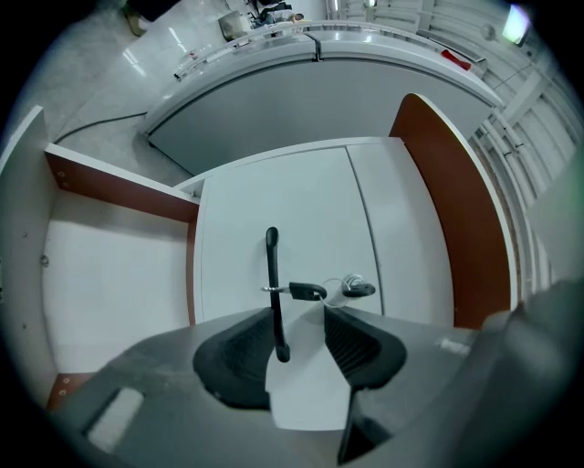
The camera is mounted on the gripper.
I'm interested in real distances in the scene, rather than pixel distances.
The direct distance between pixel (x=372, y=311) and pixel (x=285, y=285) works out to 3 inches.
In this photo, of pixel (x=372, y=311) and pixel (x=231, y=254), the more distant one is pixel (x=231, y=254).
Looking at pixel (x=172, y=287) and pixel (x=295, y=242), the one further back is pixel (x=172, y=287).
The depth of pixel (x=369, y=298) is 4 inches.
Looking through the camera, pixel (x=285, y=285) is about 4 inches away.
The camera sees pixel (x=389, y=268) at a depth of 4 inches.
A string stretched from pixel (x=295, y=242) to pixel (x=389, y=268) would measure 3 inches.
